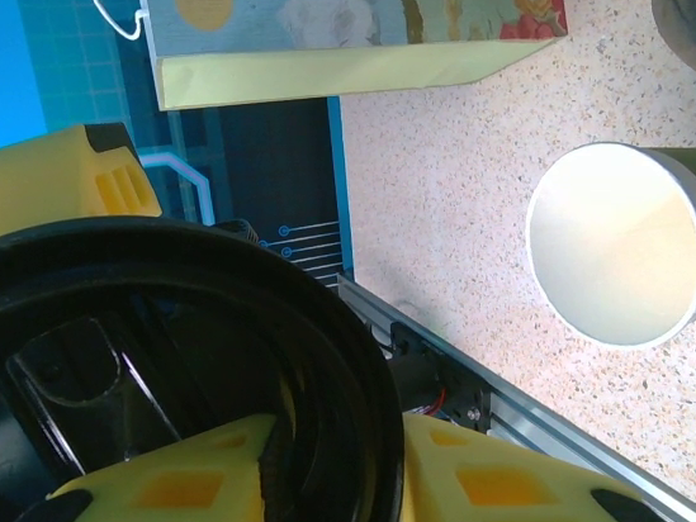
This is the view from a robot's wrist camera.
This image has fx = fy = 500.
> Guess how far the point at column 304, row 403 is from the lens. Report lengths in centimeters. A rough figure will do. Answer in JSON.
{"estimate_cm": 9}
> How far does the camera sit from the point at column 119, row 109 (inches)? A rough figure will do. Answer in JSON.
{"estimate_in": 27}
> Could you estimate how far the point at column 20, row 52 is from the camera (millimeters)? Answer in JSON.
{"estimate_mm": 630}
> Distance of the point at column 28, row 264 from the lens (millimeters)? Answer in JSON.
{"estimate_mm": 62}
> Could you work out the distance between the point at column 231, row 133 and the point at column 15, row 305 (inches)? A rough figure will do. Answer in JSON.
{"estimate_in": 29}
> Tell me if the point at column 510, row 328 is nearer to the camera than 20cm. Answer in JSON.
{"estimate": false}
